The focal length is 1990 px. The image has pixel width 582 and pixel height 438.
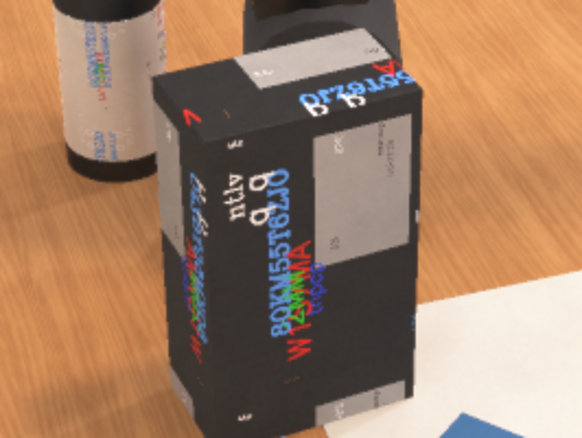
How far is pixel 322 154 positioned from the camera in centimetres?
90.2

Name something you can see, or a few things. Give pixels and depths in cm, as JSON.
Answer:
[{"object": "bottle", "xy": [108, 31], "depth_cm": 112.1}]

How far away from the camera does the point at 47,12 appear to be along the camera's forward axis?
134.9 centimetres

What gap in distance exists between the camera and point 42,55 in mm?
1301

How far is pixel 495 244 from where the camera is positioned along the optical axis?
3.683ft

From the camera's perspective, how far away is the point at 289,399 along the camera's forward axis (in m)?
0.975

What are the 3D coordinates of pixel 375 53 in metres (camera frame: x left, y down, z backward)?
(-0.039, -0.077, -0.932)

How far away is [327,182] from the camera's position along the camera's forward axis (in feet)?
2.993

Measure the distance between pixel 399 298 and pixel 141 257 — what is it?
7.91 inches

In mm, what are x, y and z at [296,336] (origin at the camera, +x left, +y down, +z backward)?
(-3, 56, -954)

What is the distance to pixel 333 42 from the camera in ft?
3.088

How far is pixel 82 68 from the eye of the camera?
113.8 centimetres
